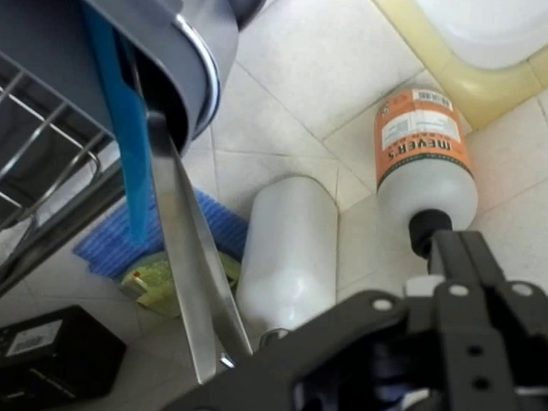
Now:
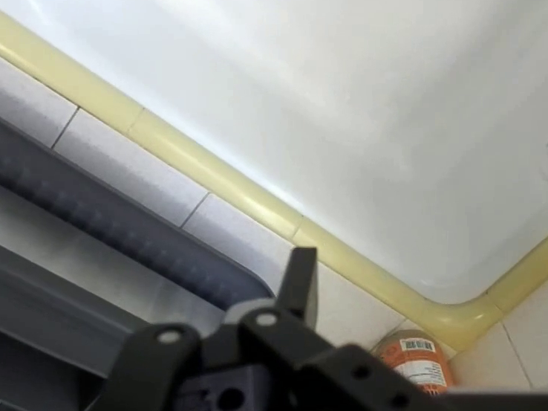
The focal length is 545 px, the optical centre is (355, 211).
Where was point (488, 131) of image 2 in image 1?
out of view
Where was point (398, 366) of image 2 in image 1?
[405, 114]
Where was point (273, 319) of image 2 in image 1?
on the gripper
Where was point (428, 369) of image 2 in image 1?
[442, 121]
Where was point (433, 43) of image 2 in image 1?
out of view
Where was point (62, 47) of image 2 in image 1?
out of view
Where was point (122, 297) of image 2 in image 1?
out of view
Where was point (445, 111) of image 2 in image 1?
out of view
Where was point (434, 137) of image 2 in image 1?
out of view
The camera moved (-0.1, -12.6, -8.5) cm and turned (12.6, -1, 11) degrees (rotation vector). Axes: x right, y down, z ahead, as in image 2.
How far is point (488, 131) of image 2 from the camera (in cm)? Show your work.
Match in image 1: out of view, so can't triangulate
Depth by eye ≈ 58.6 cm
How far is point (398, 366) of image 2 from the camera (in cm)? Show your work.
Match in image 1: (405, 114)
Lens distortion: small
With the camera's turn undone = (405, 114) rotated by (-12.6, 1, -11) degrees = (406, 226)
Disparity in y = 226 - 366 = -140 px
Pixels from centre = 226 - 211 = 15 px
Depth = (focal length · move down - pixels from centre · move ahead) / disparity = (545 · (-12.6) - 15 · (-8.5)) / (-140) = (-6867 - (-127.5)) / (-140) = -6739.5 / (-140) = 48.1 cm
